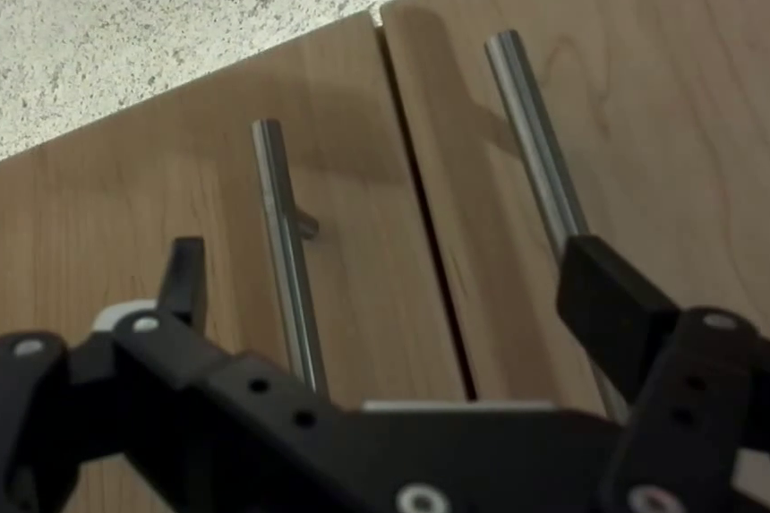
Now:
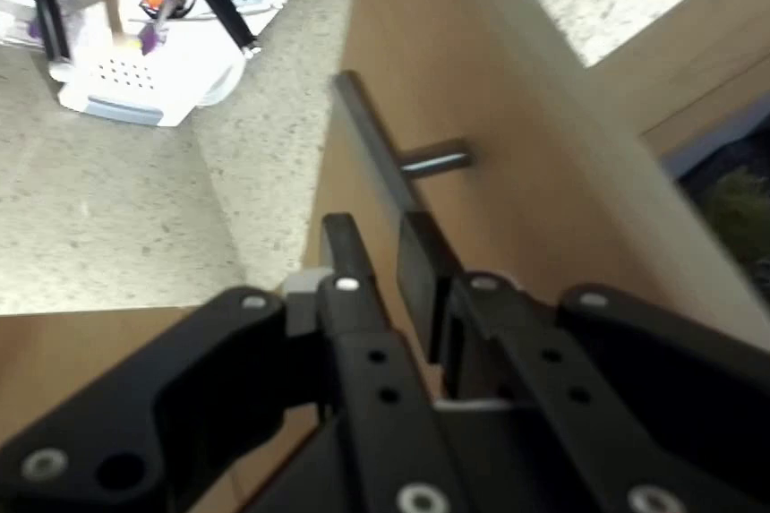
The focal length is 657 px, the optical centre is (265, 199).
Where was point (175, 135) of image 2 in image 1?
out of view
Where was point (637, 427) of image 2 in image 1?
on the gripper
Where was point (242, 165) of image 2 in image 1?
out of view
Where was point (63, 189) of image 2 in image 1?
out of view
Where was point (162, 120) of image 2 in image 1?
out of view
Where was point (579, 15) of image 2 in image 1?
hidden
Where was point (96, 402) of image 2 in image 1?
on the gripper
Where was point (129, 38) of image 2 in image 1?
out of view
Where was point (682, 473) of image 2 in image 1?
on the gripper
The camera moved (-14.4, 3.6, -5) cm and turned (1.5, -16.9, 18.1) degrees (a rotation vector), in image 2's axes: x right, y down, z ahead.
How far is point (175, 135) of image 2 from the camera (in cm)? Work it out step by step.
Match in image 1: out of view, so can't triangulate
Depth by eye ~ 108.4 cm
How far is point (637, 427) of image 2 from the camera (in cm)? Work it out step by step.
Match in image 1: it moves with the camera, so can't triangulate
Depth by eye ~ 8.2 cm
